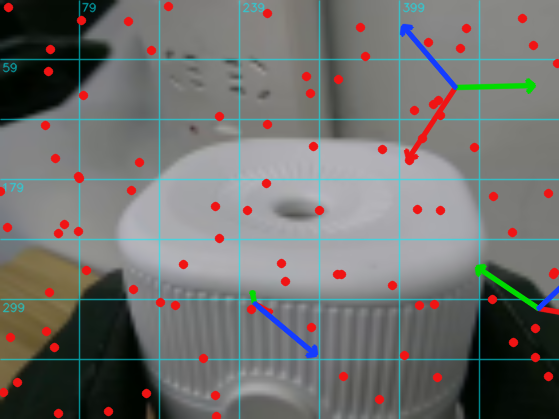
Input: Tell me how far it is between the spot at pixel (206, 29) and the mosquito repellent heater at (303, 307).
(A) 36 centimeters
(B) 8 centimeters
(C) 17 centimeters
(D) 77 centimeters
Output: C
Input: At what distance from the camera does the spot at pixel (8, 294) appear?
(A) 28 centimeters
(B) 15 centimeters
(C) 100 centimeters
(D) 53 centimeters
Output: D
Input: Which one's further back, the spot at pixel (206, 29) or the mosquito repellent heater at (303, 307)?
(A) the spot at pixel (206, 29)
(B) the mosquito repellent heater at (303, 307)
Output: A
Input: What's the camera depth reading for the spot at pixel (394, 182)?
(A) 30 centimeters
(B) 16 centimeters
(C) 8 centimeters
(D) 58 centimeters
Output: C
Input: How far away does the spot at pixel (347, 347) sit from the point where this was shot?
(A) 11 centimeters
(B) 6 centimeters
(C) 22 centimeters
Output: B
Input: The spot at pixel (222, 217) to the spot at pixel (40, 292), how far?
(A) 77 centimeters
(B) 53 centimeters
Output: B
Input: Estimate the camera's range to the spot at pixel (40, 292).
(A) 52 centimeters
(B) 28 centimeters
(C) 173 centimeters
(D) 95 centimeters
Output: A
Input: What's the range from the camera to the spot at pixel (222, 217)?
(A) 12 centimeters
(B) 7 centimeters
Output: B
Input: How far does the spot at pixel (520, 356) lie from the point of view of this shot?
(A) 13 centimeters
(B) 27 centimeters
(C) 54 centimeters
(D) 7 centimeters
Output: D
